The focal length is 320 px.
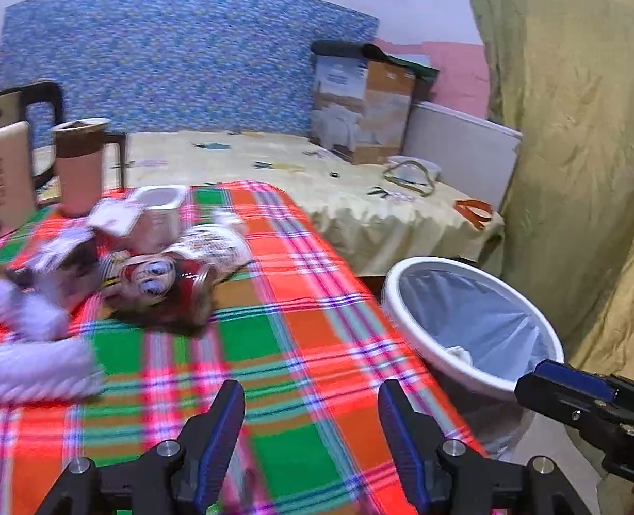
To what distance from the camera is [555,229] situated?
2.706 ft

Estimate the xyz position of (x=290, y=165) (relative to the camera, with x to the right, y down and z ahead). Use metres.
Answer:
(-0.093, -0.326, 1.087)

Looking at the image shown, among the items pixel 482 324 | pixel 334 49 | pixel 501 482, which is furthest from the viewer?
pixel 334 49

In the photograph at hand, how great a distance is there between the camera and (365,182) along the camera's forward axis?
1.051m

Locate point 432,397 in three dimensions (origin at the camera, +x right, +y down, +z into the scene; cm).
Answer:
(8.8, 10.3, 21.1)

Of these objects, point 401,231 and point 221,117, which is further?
point 221,117

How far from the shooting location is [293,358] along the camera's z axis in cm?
22.3

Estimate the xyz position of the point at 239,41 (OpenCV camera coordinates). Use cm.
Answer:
(-35.6, -104.5, 122.3)

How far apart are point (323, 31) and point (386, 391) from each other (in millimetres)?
1775

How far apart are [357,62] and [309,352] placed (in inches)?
51.91

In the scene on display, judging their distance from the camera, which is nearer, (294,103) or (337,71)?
(337,71)

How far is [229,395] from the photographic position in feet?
0.324

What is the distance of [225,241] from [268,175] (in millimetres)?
653

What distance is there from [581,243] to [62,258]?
1.157 m

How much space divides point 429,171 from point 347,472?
1.292 metres

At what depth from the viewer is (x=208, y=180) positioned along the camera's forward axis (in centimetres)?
81.1

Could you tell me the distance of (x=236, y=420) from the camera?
9.6 centimetres

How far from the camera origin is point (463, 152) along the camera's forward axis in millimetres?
1220

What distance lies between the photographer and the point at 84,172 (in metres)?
0.345

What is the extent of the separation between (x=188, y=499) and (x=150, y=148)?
1.283m

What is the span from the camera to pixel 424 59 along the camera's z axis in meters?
1.378

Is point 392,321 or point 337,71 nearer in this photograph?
point 392,321

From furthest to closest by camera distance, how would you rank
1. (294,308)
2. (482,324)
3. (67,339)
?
(482,324)
(294,308)
(67,339)
